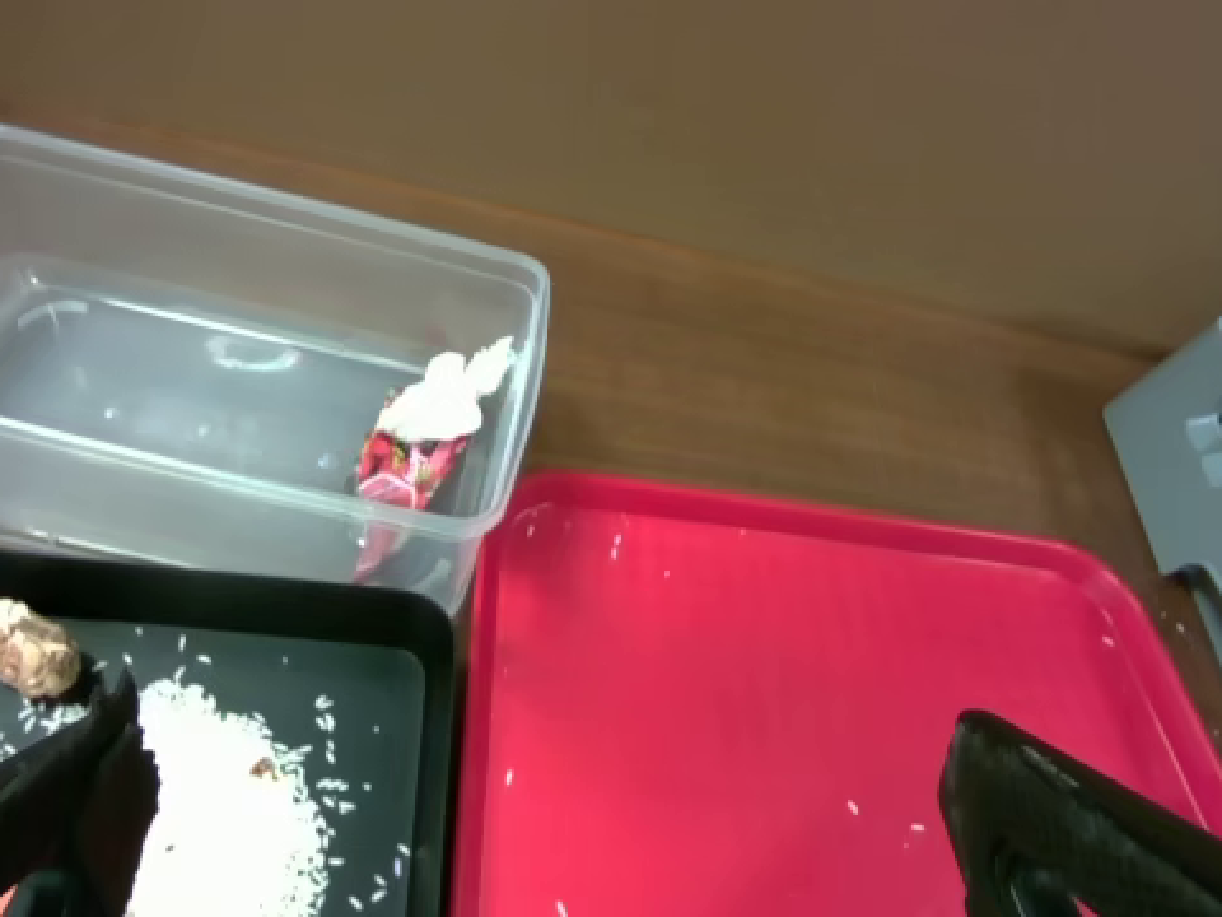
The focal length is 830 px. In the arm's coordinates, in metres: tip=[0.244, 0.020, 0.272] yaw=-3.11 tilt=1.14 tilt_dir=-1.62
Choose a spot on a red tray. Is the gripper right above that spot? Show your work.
Red tray: at (742, 648)
Spot straight below the gripper: below the picture
Offset right in the picture ~ 0.160 m
Offset up in the picture ~ 0.165 m
Picture right, in the arm's axes = (cos(yaw), sin(yaw)) = (cos(-3.11), sin(-3.11)) = (-1.000, -0.032)
Picture up, in the arm's axes = (-sin(yaw), cos(yaw)) = (0.032, -1.000)
Move = offset right * picture right + offset up * picture up = 0.160 * (-1.000, -0.032) + 0.165 * (0.032, -1.000) = (-0.155, -0.170) m
Goal = tip + move = (0.244, 0.020) + (-0.155, -0.170) = (0.089, -0.150) m
Length of the move = sqrt((-0.155)**2 + (-0.170)**2) = 0.230 m
Lined up (within 0.02 m)? 0.230 >= 0.02, so no
